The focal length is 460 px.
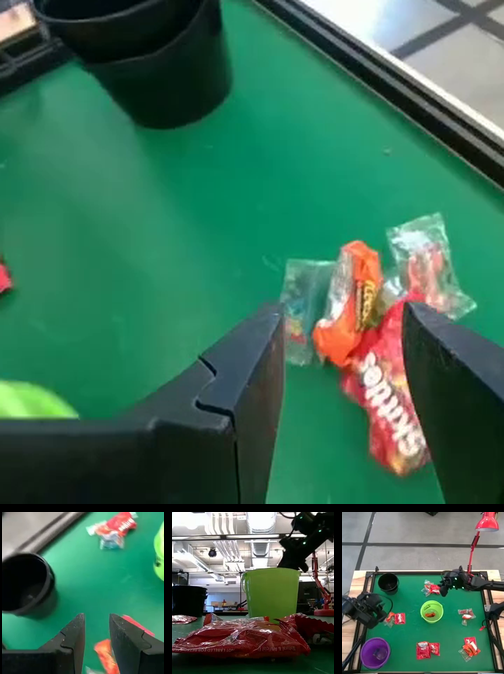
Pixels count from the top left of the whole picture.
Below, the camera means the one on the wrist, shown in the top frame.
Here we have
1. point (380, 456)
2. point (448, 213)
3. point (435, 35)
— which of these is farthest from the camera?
point (435, 35)

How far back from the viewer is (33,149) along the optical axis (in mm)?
463

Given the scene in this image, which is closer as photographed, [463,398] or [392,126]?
[463,398]

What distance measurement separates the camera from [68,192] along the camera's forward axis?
1.365 ft

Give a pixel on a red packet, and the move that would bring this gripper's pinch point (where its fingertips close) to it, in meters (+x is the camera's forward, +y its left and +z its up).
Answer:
(392, 403), offset (0.124, -0.048, -0.061)

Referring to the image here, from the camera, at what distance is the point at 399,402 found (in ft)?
0.752

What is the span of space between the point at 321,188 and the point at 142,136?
7.26 inches

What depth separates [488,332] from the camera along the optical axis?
25.3cm

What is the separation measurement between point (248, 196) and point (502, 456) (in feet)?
1.016

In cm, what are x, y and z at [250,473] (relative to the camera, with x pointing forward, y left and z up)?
(7.1, 0.0, -3.4)

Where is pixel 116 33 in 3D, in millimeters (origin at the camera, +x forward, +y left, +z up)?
(331, 93, 153)

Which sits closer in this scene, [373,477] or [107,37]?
[373,477]

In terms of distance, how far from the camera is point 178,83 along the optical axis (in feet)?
1.248

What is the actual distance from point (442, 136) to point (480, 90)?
4.457ft

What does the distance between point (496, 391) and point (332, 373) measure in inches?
8.43

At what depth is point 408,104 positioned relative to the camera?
0.356m

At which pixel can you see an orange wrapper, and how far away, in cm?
[353,314], 26.1 cm

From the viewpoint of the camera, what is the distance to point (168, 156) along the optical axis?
40.9 cm

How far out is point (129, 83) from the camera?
372 millimetres
